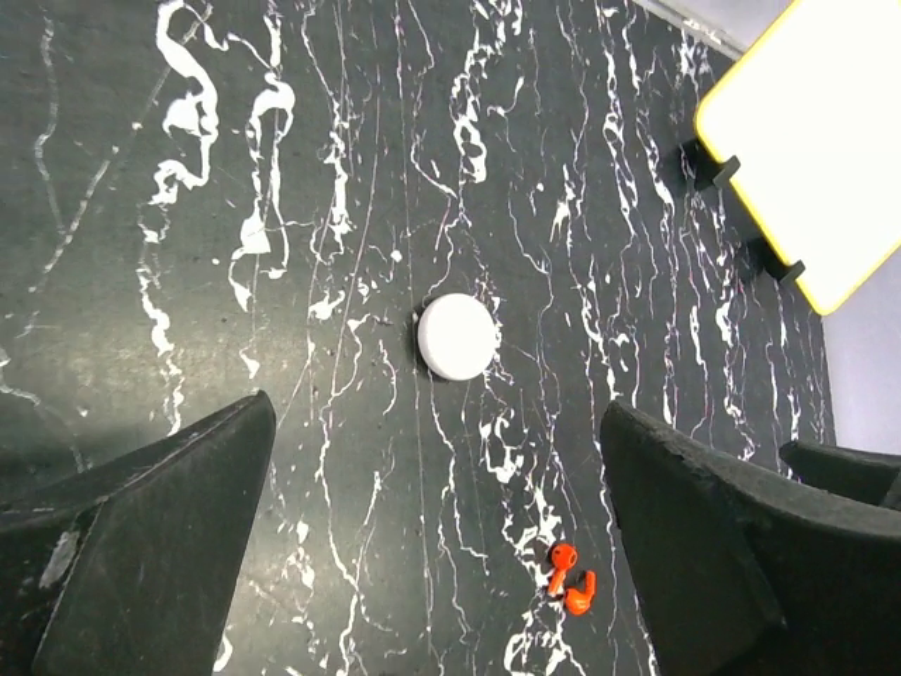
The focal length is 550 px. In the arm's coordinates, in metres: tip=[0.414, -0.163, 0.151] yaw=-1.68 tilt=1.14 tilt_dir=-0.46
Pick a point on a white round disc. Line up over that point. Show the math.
White round disc: at (458, 334)
Going straight down, the gripper lands at: (259, 416)
Gap right in the image: about 0.103 m
Gap up in the image: about 0.048 m
Image right, in the arm's axes = (cos(yaw), sin(yaw)) = (cos(-1.68), sin(-1.68)) = (-0.109, -0.994)
Image up, in the arm's axes = (-sin(yaw), cos(yaw)) = (0.994, -0.109)
Move = gap right * image right + gap up * image up = 0.103 * (-0.109, -0.994) + 0.048 * (0.994, -0.109) = (0.036, -0.108) m
Goal = tip + move = (0.414, -0.163) + (0.036, -0.108) = (0.450, -0.271) m
Distance to move = sqrt(0.036^2 + (-0.108)^2) = 0.114 m
Lined up to begin with (within 0.02 m)? 0.114 >= 0.02, so no
